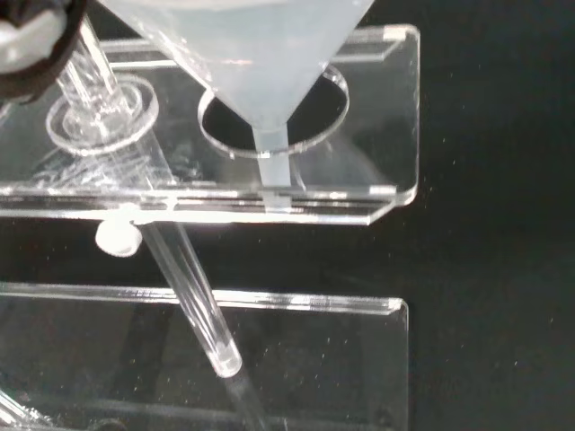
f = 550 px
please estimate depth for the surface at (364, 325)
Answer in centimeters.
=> Around 32 cm
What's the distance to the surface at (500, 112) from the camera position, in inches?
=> Around 17 in
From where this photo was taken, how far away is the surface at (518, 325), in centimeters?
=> Around 31 cm
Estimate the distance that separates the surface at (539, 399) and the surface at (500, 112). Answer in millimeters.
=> Around 228 mm
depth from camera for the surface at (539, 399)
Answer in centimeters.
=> Around 28 cm
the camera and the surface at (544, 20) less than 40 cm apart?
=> Nope
